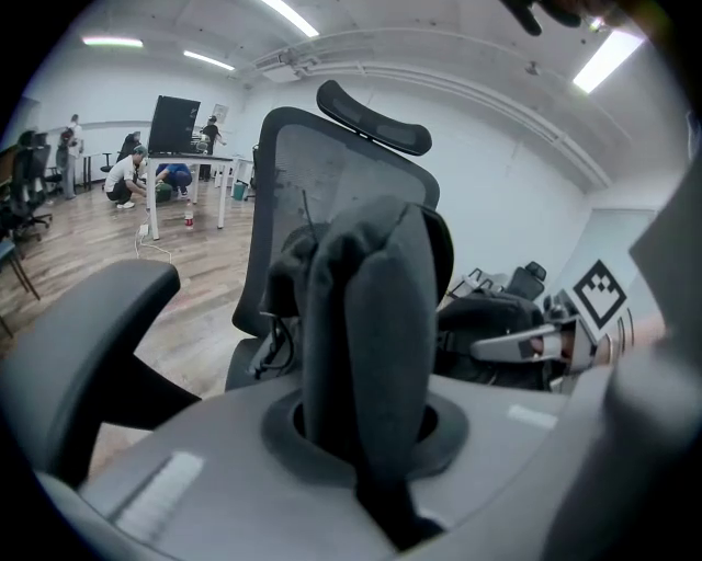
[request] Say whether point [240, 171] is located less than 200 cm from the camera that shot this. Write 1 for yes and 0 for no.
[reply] 0
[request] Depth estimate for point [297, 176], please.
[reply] 32.5 cm
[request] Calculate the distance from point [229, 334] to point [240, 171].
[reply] 405.4 cm
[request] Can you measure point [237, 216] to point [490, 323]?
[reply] 276.2 cm
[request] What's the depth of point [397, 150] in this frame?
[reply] 41.6 cm
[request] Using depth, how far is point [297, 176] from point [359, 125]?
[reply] 23.4 cm
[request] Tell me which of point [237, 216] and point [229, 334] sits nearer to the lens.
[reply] Point [229, 334]
